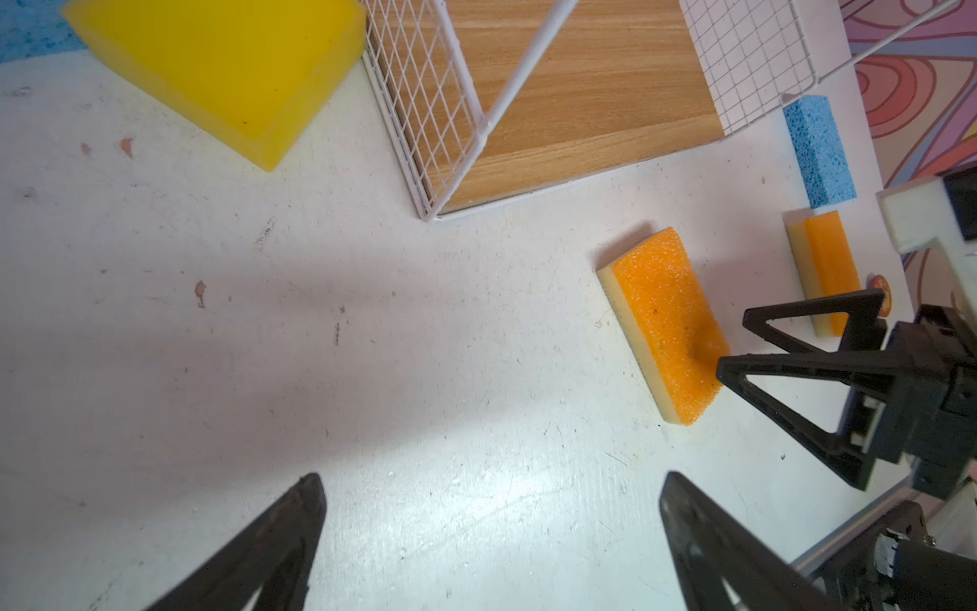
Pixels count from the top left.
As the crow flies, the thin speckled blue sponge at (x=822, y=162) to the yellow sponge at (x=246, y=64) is 53.5 centimeters.
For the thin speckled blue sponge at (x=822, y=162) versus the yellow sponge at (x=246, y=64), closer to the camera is the yellow sponge.
